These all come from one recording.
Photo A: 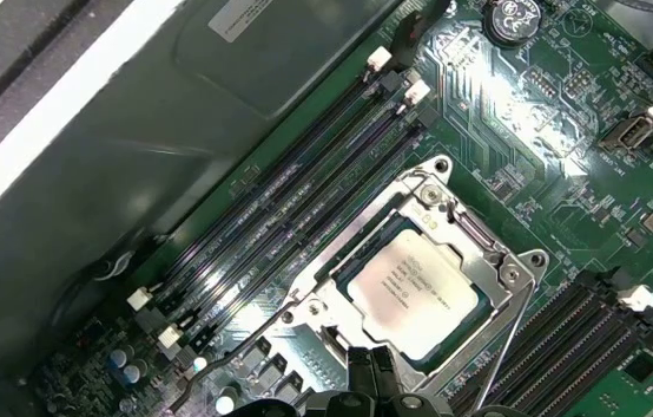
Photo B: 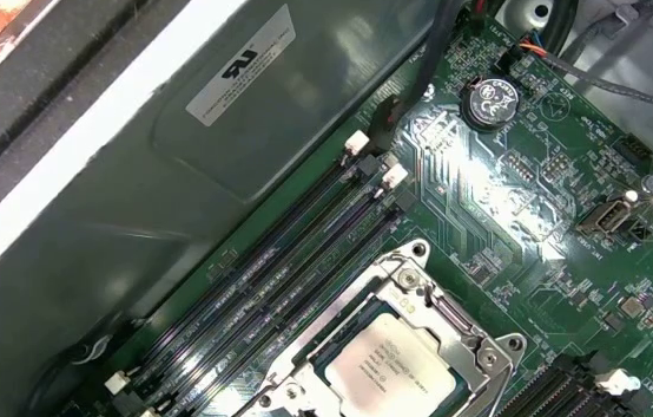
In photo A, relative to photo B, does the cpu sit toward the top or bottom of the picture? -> top
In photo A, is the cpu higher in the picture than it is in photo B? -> yes
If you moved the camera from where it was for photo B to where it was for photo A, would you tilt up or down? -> down
